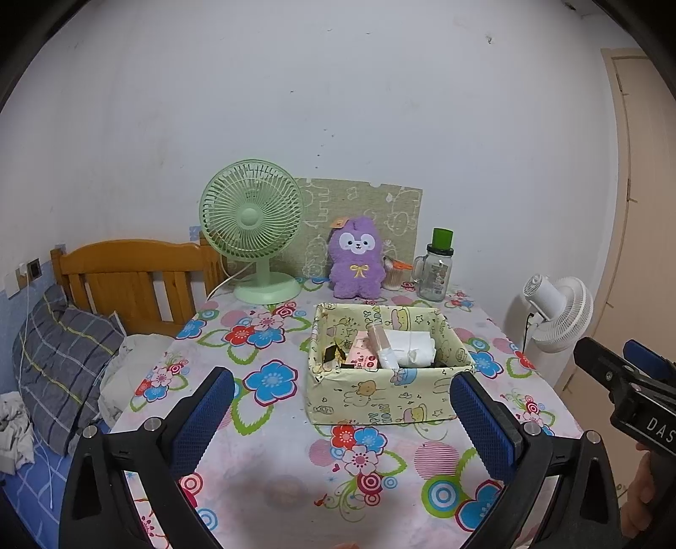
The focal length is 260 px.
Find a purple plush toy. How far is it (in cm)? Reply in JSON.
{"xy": [355, 246], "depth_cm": 63.6}
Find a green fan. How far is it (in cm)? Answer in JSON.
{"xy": [252, 202], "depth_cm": 45.4}
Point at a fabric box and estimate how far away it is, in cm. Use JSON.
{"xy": [341, 395], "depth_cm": 26.5}
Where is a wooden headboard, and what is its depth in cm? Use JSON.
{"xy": [118, 269], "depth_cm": 66.6}
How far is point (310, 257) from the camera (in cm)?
74.2
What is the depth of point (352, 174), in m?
0.651
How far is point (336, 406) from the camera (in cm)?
27.3
